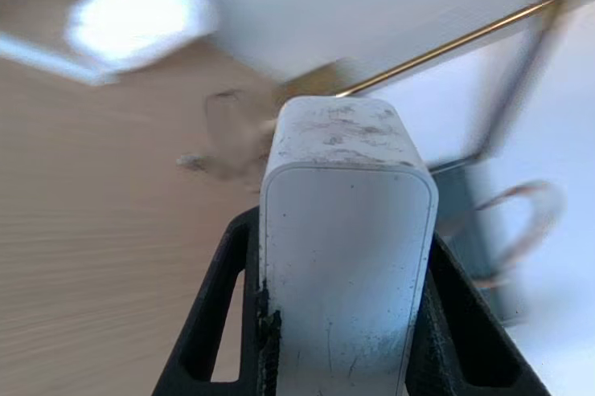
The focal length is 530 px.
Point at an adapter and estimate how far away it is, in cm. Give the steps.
Location: (346, 267)
Opposite edges: (258, 255), (426, 265)
Size in the image = √((426 - 258)² + (265 - 255)²) = 168 px
Physical size ≈ 2.9 cm
Depth = focal length × physical size / size in the image = 530 × 2.9 / 168 = 9.1 cm
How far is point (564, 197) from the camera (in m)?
0.88
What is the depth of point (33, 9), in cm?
43.3
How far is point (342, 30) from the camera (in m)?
0.81
